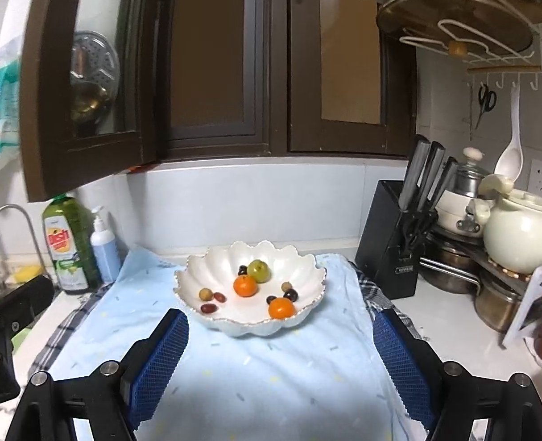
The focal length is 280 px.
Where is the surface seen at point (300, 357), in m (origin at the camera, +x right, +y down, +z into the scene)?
(0.044, 0.208, 0.380)

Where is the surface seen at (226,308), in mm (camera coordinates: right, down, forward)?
(-85, 165, 497)

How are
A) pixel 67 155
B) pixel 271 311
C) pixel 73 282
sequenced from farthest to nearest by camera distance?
pixel 73 282
pixel 271 311
pixel 67 155

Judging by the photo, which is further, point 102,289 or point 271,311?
point 102,289

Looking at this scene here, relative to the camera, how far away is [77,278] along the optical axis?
50.8 centimetres

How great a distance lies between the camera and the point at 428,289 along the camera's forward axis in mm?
541

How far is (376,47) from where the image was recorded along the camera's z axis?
1.952 ft

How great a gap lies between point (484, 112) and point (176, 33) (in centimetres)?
79.7

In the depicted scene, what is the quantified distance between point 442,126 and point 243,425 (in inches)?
29.96

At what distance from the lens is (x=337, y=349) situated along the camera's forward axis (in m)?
0.389

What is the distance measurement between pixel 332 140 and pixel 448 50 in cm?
36.2

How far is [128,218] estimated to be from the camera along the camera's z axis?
59.5cm

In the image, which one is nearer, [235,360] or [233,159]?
[235,360]

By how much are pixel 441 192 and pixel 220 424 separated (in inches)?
19.48

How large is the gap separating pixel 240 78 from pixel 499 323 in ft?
2.730

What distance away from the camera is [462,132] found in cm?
56.3

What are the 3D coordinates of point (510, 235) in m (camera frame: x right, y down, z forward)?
(0.398, 0.019, 0.329)

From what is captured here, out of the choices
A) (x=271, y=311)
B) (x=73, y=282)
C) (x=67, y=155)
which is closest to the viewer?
(x=67, y=155)

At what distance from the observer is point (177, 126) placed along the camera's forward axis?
684 millimetres

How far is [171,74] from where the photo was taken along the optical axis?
2.078ft

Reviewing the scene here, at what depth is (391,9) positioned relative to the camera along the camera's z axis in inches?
15.92

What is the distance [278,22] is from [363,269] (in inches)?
24.86

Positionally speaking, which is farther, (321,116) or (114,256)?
(321,116)
